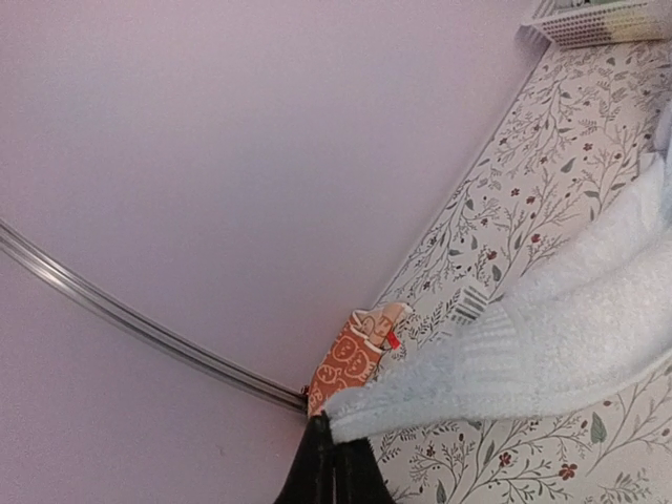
(1) How far into the scene is the point at column 397, row 254, counting from the camera, in mm?
Solution: approx. 678mm
(2) What's the distance between the point at column 405, row 443 and the point at column 594, row 184, in mm?
Solution: approx. 438mm
(3) Compute the depth difference, the point at column 216, row 104 minus the point at column 133, row 411. [mm]
Solution: approx. 118mm
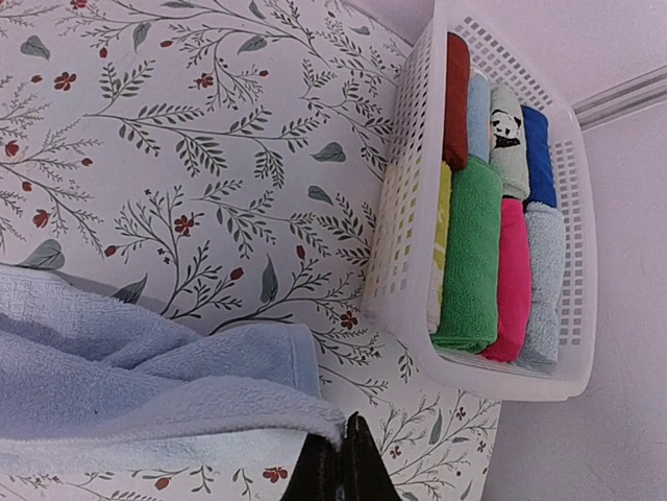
(4) How far into the scene is the point at column 353, row 231, counting from the camera, in mm?
Solution: approx. 283mm
(5) What's the distance between the point at column 617, row 104 and the point at column 296, row 136, in mm?
Solution: approx. 437mm
(6) Compute the depth difference, the point at column 269, row 204 minus the point at column 105, row 384. [mm]
Solution: approx. 92mm
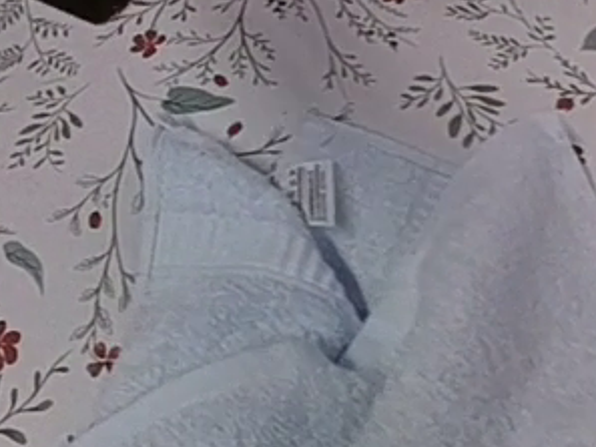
(7) How far into the scene is the point at column 464, row 237, counting from the camera, in mm?
Solution: approx. 227mm
(8) What's the distance between the point at column 508, row 241 and the point at column 344, row 289, in mm?
Solution: approx. 59mm
(9) Compute the depth difference, the point at column 350, row 67 minus the point at column 508, row 241. [mm]
Solution: approx. 87mm
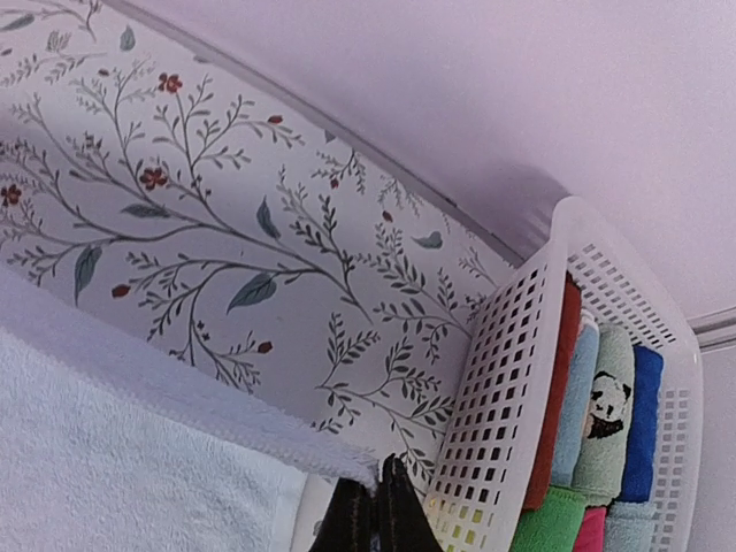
(10) How far into the scene is the point at column 380, row 490, counting from the camera, in mm?
Solution: approx. 77mm
(11) What's the distance between the point at column 446, row 482 and the point at column 135, row 234, in mm?
Solution: approx. 222mm
(12) Compute the depth difference, the point at column 633, row 431 minus the point at column 510, row 392. [mm]
Solution: approx. 61mm
